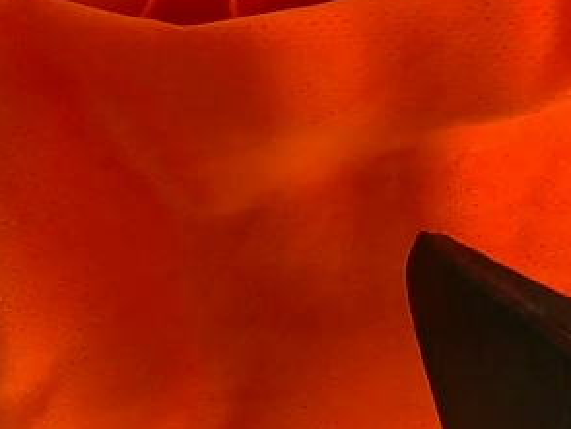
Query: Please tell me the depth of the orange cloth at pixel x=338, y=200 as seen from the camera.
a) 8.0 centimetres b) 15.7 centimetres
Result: b) 15.7 centimetres
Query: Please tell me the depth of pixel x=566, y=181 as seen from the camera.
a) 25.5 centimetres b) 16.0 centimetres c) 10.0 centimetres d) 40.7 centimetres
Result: b) 16.0 centimetres
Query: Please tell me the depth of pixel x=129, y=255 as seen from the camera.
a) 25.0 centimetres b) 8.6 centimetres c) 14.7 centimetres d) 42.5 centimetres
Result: c) 14.7 centimetres
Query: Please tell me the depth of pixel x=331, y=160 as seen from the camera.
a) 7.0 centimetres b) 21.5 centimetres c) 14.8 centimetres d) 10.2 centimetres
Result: c) 14.8 centimetres
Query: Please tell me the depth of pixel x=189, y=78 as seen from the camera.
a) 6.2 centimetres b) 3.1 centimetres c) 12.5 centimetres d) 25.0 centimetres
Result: c) 12.5 centimetres
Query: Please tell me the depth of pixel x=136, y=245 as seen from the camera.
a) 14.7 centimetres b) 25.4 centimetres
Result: a) 14.7 centimetres
